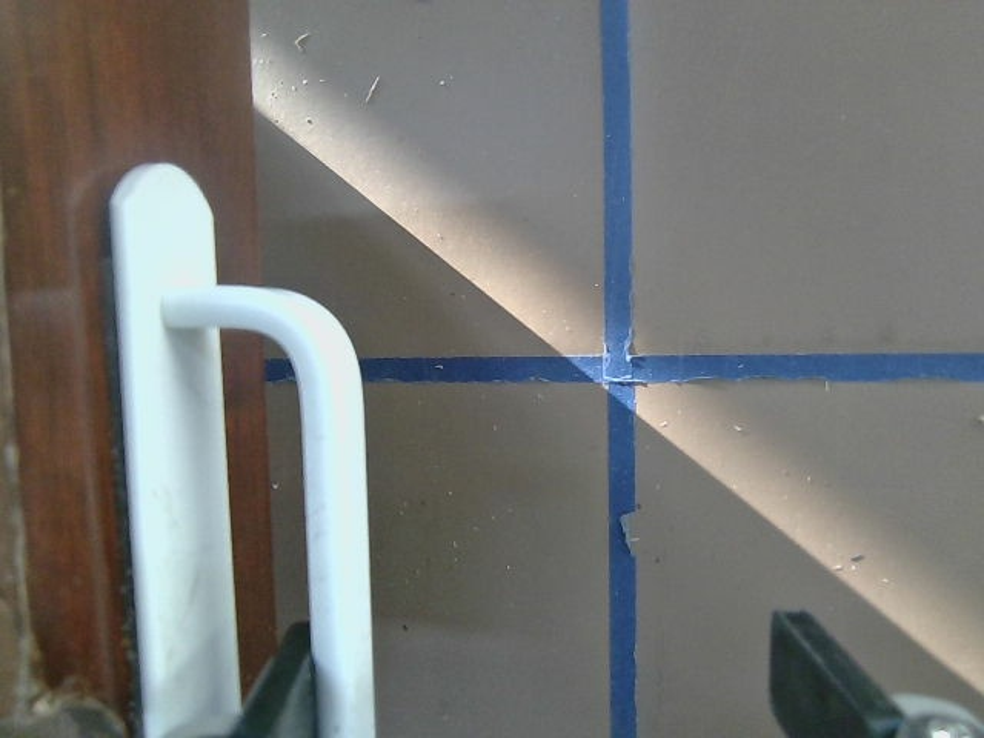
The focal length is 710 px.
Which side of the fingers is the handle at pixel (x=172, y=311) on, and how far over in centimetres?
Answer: Left: 6.8 cm.
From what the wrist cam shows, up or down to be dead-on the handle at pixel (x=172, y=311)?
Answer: Up.
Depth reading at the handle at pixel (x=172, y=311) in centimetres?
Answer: Approx. 12.4 cm.
